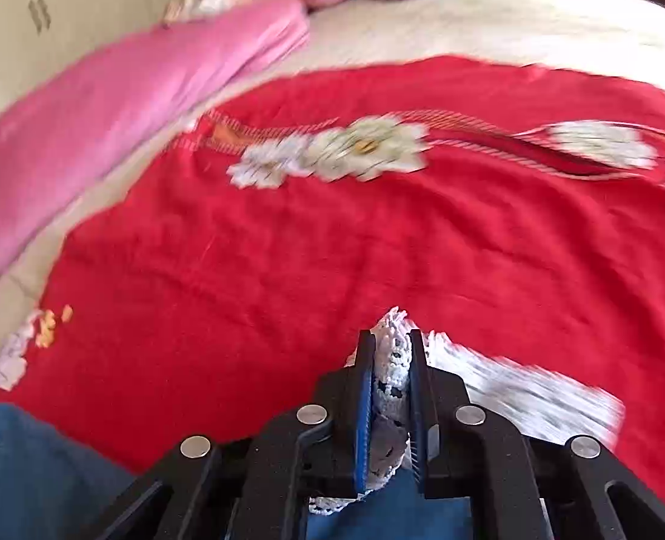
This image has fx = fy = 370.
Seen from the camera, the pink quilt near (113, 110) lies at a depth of 55.6 centimetres.
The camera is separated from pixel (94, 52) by 71.3 centimetres.
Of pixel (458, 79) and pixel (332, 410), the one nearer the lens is pixel (332, 410).
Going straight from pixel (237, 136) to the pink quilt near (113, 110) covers 33.2 centimetres.
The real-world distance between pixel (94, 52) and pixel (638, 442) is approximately 118.4 centimetres.
